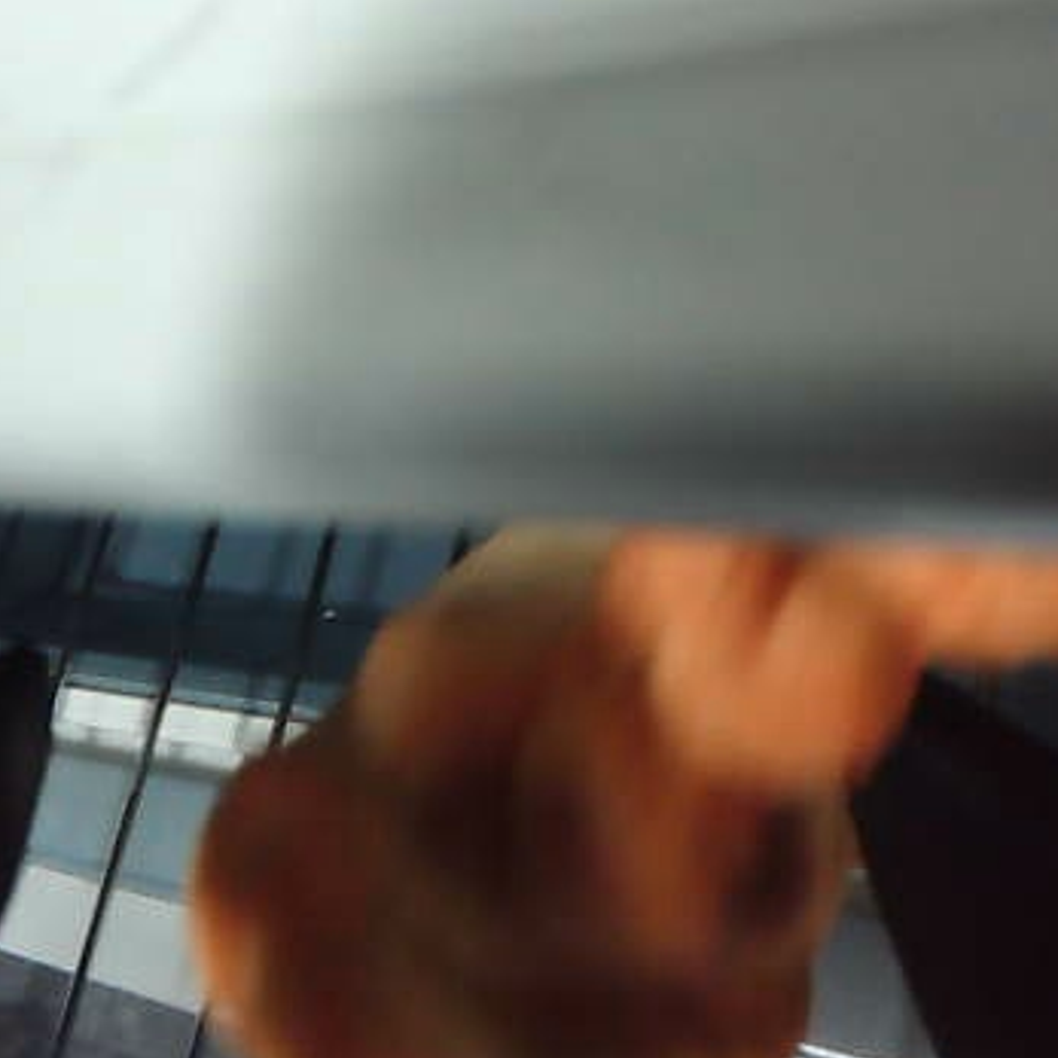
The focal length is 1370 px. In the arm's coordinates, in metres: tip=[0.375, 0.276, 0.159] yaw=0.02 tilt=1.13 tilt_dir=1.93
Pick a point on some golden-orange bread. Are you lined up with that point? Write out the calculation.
Golden-orange bread: pixel (538, 843)
Spot straight below the gripper: (450, 682)
Gap right in the image ≈ 0.013 m
Gap up in the image ≈ -0.018 m
Image right, in the arm's axes = (cos(yaw), sin(yaw)) = (cos(0.02), sin(0.02)) = (1.000, 0.020)
Image up, in the arm's axes = (-sin(yaw), cos(yaw)) = (-0.020, 1.000)
Move = gap right × image right + gap up × image up = 0.013 × (1.000, 0.020) + (-0.018) × (-0.020, 1.000) = (0.013, -0.018) m
New position = tip + move = (0.375, 0.276) + (0.013, -0.018) = (0.388, 0.258) m
Distance to move = √(0.013² + (-0.018)²) = 0.022 m
Lined up (within 0.02 m)? 0.022 ≥ 0.02, so no
